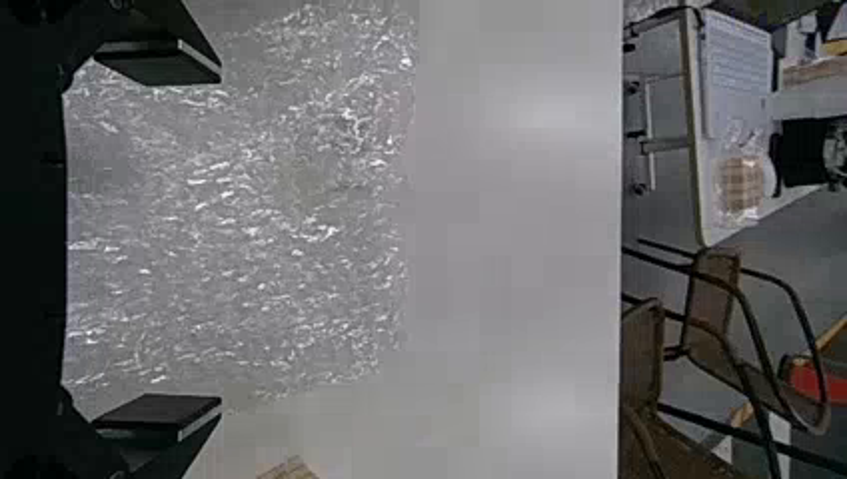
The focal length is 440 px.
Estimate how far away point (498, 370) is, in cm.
34.7
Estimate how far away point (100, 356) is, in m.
0.179
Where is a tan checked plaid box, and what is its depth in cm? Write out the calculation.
Location: (742, 172)
Edge pixels: (742, 158), (742, 210)
Apparent span = 210 - 158 = 52 px
Real span ~ 10.4 cm
Depth = focal length * real span / apparent span = 440 * 10.4 / 52 = 88.0 cm
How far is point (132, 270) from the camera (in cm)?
18.1
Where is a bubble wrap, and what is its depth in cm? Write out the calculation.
Location: (236, 266)
Edge pixels: (239, 407), (242, 32)
Apparent span = sqrt((242 - 239)**2 + (407 - 32)**2) = 375 px
Real span ~ 18.4 cm
Depth = focal length * real span / apparent span = 440 * 18.4 / 375 = 21.6 cm
